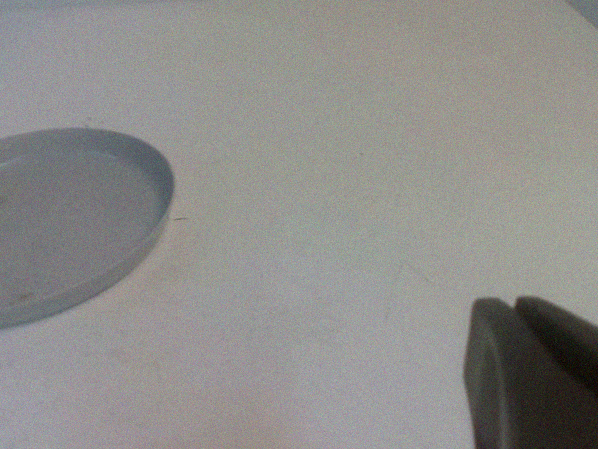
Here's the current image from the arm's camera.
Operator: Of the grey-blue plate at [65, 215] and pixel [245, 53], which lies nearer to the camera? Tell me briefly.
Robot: The grey-blue plate at [65, 215], it seems.
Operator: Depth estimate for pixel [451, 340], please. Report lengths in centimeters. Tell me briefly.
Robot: Approximately 30.2 centimeters.
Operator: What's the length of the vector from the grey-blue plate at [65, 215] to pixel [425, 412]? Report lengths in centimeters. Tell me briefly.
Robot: Roughly 26.2 centimeters.
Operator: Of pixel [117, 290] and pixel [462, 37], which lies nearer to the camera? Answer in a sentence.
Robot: Pixel [117, 290] is closest.
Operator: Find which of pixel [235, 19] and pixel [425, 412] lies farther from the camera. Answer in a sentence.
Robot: That's pixel [235, 19].
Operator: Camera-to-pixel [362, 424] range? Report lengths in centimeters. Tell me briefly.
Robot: Around 26.5 centimeters.
